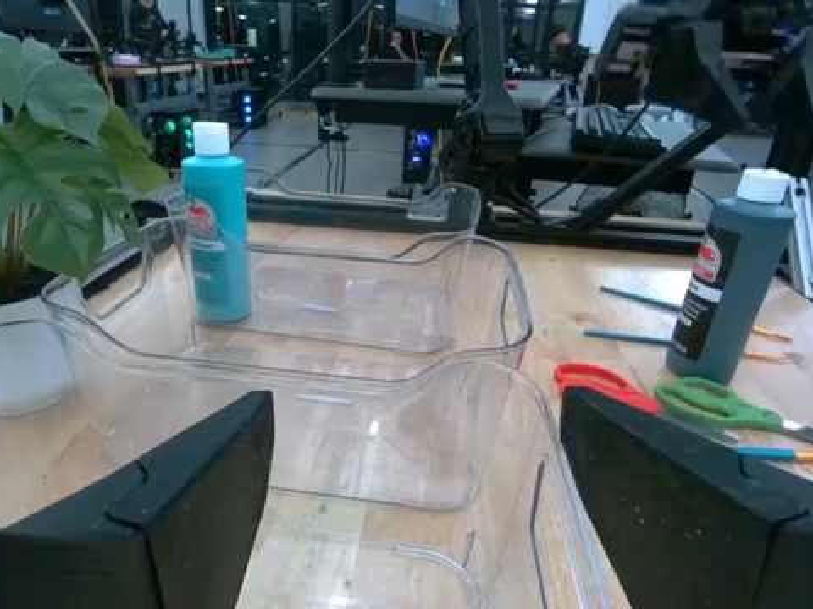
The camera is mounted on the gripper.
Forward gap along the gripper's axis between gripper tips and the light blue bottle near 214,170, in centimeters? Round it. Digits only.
34
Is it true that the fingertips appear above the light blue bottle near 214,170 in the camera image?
no
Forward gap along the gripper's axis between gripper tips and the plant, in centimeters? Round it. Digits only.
16
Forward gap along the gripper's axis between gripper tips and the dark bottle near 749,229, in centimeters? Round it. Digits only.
27
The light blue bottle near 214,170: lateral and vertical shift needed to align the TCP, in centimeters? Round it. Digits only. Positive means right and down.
(-13, -1)
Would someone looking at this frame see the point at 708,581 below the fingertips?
yes
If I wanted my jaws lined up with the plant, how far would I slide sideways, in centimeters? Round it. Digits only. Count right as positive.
-18
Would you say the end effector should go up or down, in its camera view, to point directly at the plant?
up
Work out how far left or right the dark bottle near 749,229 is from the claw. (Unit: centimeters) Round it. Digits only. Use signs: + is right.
25
